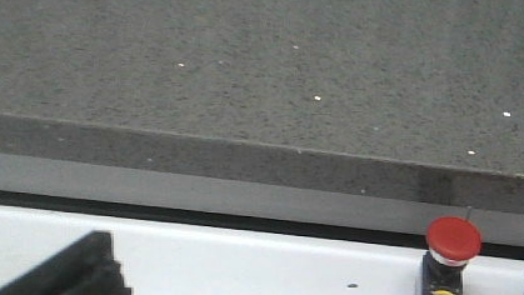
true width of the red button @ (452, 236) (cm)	3.8
